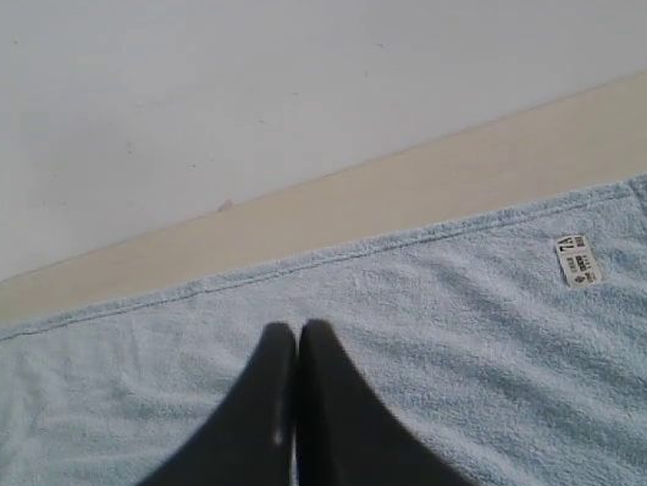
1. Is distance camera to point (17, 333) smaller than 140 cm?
Yes.
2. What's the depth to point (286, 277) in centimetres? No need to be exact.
About 54 cm from the camera.
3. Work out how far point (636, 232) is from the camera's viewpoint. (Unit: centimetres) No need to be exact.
I'd say 42 cm.
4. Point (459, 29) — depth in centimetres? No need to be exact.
Roughly 62 cm from the viewpoint.
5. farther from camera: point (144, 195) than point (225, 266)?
Yes.
